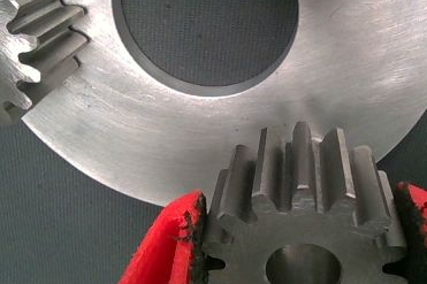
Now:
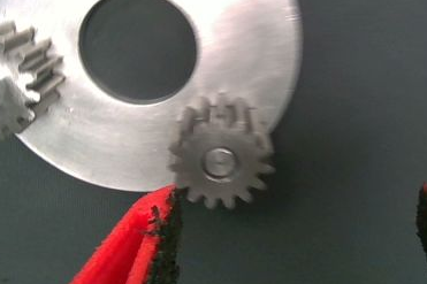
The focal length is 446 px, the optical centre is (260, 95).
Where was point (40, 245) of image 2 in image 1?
[41, 248]
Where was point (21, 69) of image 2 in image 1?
[12, 28]
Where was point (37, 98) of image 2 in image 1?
[36, 76]
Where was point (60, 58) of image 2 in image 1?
[84, 8]
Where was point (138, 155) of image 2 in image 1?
[183, 164]
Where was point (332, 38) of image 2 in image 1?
out of view
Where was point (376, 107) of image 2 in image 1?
out of view
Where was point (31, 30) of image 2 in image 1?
out of view
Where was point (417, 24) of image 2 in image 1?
out of view
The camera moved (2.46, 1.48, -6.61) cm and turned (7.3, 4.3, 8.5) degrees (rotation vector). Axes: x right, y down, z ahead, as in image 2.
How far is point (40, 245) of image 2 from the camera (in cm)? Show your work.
Same point in image 1: (41, 248)
Lens distortion: small
Without the rotation = (41, 248) rotated by (-7.3, -4.3, -8.5) degrees = (15, 360)
Disparity in y = 360 - 245 = 115 px
Pixels from centre = 360 - 95 = 265 px
Depth = (focal length × move down - pixels from centre × move ahead) / disparity = (446 × 1.48 - 265 × (-6.61)) / 115 = (660.08 - (-1751.65)) / 115 = 2411.73 / 115 = 21.0 cm
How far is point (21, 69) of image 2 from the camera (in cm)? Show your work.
Same point in image 1: (12, 28)
Lens distortion: small
Without the rotation = (12, 28) rotated by (-7.3, -4.3, -8.5) degrees = (-35, 125)
Disparity in x = -35 - 21 = -56 px
Pixels from centre = -35 - 260 = -295 px
Depth = (focal length × move right - pixels from centre × move ahead) / disparity = (446 × 2.46 - (-295) × (-6.61)) / (-56) = (1097.16 - 1949.95) / (-56) = -852.79 / (-56) = 15.2 cm
